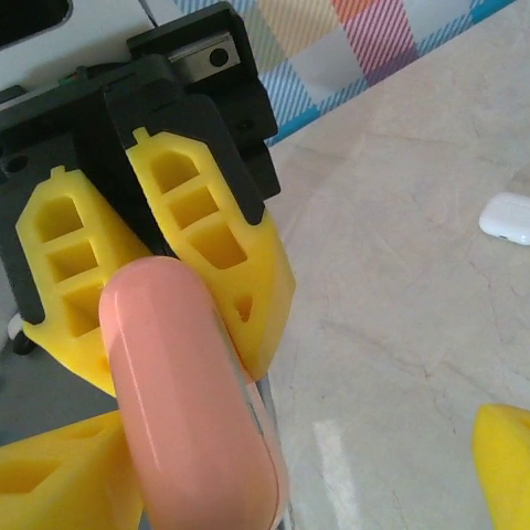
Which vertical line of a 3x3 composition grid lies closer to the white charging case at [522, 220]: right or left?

right

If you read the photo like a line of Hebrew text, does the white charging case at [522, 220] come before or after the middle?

before

